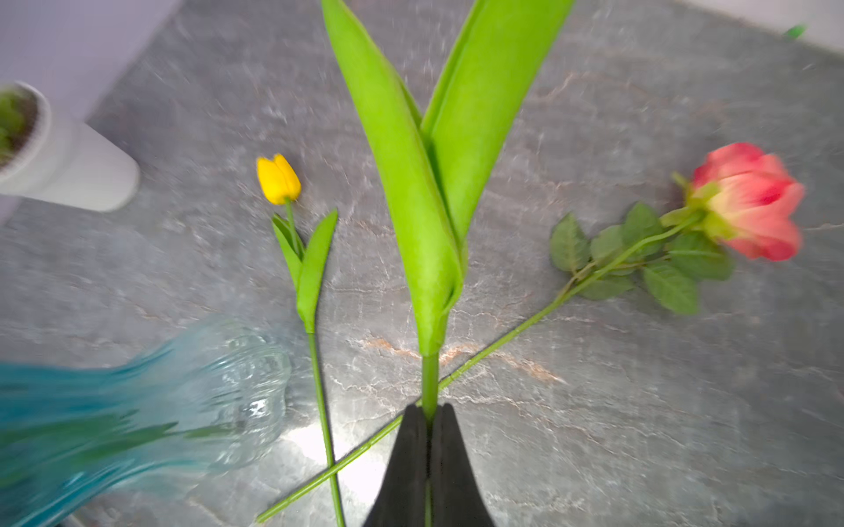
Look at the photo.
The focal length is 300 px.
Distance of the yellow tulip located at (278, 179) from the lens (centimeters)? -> approx. 28.4 centimeters
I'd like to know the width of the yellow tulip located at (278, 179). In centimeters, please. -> approx. 3.3 centimeters
